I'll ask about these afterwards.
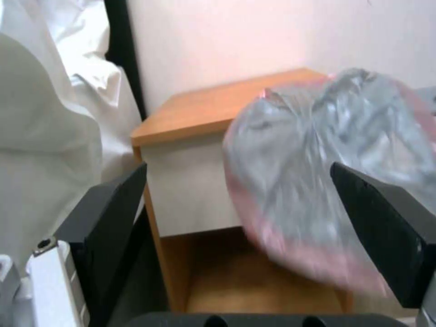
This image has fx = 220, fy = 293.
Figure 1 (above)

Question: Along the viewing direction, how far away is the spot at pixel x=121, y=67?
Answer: Roughly 62.7 centimetres.

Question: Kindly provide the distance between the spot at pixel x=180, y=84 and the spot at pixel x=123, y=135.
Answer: Roughly 25.4 centimetres.

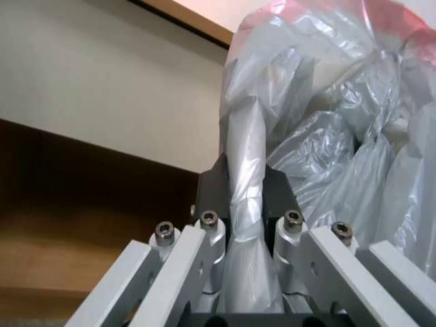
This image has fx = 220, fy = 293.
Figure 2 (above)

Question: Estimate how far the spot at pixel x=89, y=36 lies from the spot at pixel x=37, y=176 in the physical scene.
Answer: Roughly 43.0 centimetres.

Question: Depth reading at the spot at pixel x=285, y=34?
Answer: Roughly 14.0 centimetres.

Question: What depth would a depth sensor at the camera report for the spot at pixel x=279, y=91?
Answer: Roughly 13.4 centimetres.

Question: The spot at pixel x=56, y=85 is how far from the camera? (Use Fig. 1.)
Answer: Roughly 19.0 centimetres.

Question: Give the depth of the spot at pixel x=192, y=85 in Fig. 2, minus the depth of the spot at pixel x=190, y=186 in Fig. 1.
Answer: -10.6 centimetres.

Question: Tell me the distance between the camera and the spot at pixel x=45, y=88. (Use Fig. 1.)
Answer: Roughly 18.2 centimetres.

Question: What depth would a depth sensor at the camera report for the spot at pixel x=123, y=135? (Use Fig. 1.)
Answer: Roughly 48.8 centimetres.

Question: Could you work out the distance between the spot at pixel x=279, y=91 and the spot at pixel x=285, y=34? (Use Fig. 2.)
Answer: Roughly 3.0 centimetres.

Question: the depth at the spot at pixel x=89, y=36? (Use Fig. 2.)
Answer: Roughly 25.6 centimetres.

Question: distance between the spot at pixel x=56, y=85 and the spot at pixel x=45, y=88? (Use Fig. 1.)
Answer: Roughly 0.9 centimetres.

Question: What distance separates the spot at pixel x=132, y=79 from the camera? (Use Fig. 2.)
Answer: Roughly 28.0 centimetres.

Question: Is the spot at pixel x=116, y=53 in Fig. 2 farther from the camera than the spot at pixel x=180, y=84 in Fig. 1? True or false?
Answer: False.

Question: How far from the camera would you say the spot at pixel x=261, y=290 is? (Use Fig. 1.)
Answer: Roughly 56.9 centimetres.

